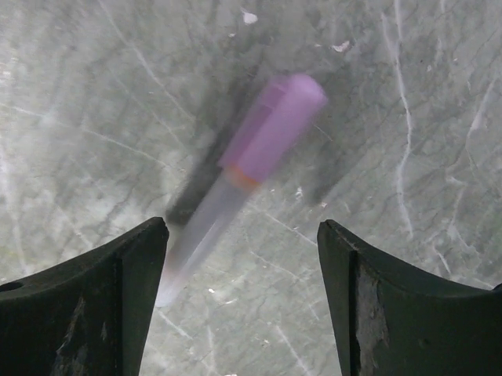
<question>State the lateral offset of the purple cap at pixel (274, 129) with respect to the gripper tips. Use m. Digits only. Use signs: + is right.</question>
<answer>0.013</answer>
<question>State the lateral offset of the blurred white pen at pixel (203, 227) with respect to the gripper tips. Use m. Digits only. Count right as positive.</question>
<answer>-0.019</answer>
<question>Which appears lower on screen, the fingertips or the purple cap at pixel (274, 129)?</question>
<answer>The fingertips.</answer>
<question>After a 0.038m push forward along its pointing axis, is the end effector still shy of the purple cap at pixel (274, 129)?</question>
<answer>No.</answer>
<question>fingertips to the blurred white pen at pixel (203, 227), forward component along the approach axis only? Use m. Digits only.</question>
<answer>0.007</answer>
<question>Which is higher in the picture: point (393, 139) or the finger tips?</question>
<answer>Point (393, 139).</answer>
